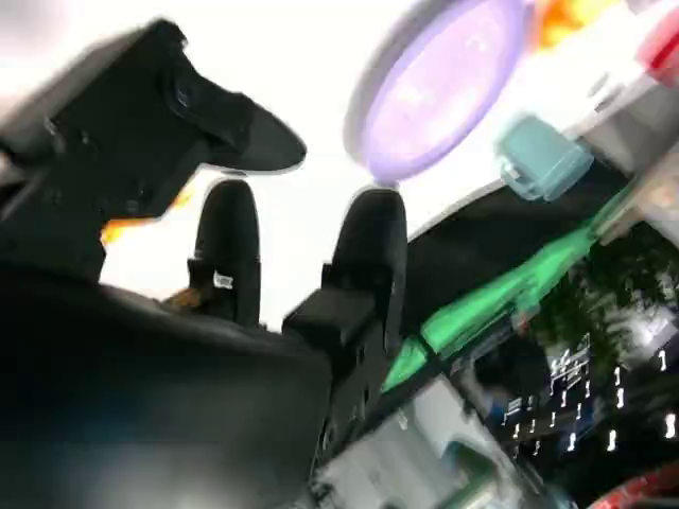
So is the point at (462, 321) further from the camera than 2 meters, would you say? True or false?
False
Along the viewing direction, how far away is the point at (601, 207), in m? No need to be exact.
Around 0.98 meters.
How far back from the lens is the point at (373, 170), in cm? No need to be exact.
It's 40 centimeters away.
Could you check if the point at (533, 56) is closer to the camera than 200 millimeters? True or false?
False
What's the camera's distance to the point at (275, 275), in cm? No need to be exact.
47 centimeters or so.
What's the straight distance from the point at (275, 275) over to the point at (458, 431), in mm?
About 1561 millimeters, straight-line.
